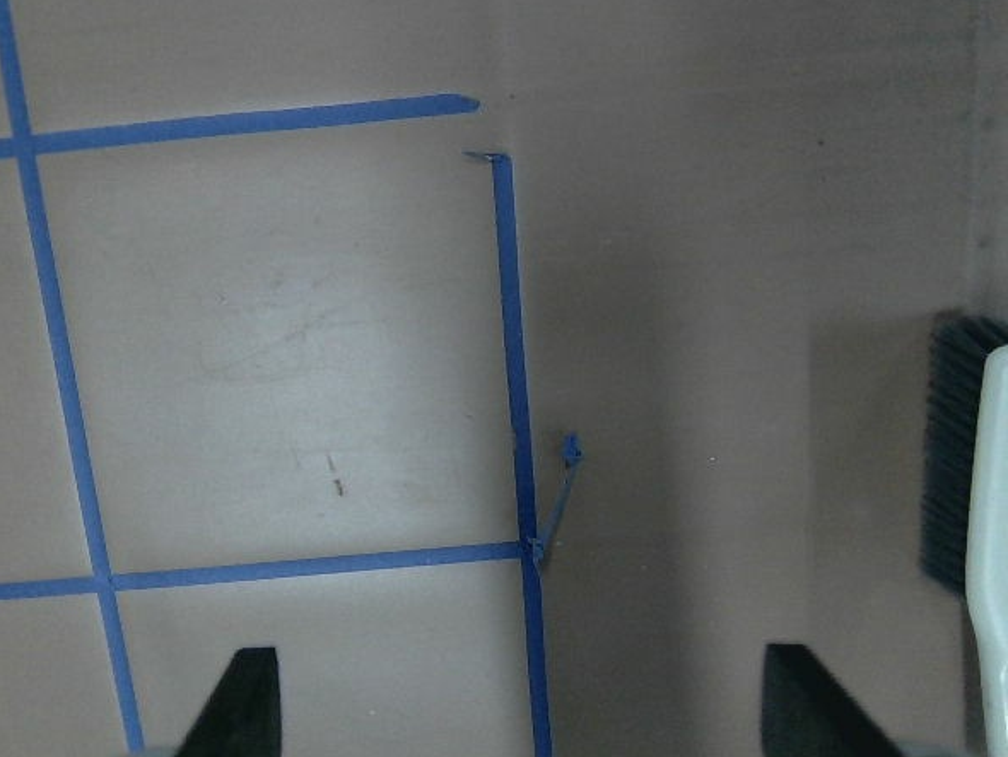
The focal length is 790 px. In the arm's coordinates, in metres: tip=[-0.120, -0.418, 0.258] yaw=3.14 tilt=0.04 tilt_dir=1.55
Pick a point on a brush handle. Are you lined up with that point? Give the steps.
Brush handle: at (986, 537)
Spot straight below the gripper: (492, 409)
Error right in the picture ≈ 0.238 m
Error up in the picture ≈ -0.060 m
Picture right, in the arm's axes = (cos(yaw), sin(yaw)) = (cos(3.14), sin(3.14)) = (-1.000, 0.002)
Picture up, in the arm's axes = (-sin(yaw), cos(yaw)) = (-0.002, -1.000)
Move = error right · picture right + error up · picture up = 0.238 · (-1.000, 0.002) + (-0.060) · (-0.002, -1.000) = (-0.238, 0.060) m
Goal = tip + move = (-0.120, -0.418) + (-0.238, 0.060) = (-0.358, -0.358) m
Distance to move = √((-0.238)² + 0.060²) = 0.245 m
Lined up (within 0.02 m)? 0.245 ≥ 0.02, so no
